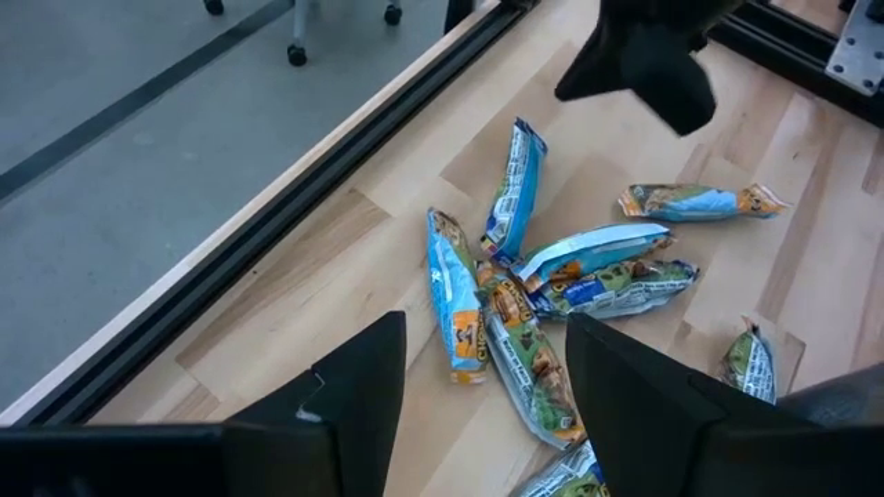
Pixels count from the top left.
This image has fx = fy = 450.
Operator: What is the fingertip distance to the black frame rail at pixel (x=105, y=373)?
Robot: 27.2 centimetres
